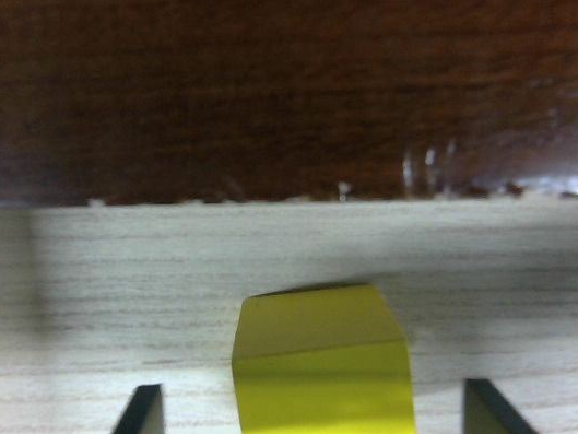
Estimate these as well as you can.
Question: Between pixel x=207, y=341 and the block at x=322, y=387, what's the distance (mm)? If it isn't there, say "skip".
Answer: Around 59 mm.

